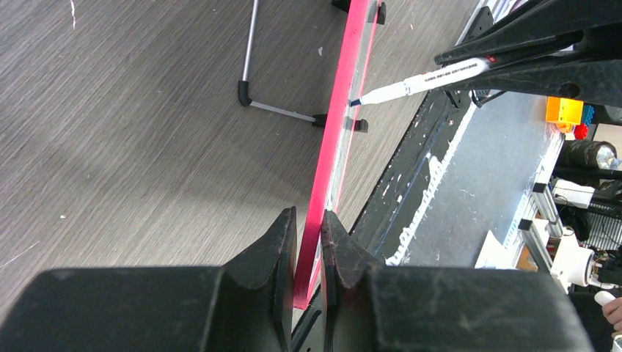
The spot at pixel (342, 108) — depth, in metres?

About 0.127 m from the camera.

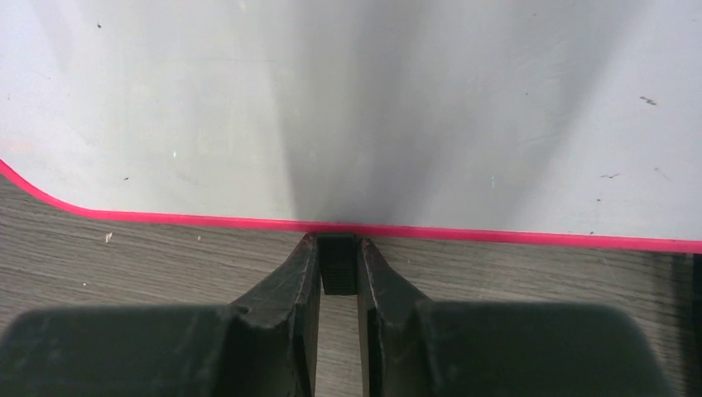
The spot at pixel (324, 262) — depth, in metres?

About 0.145 m from the camera.

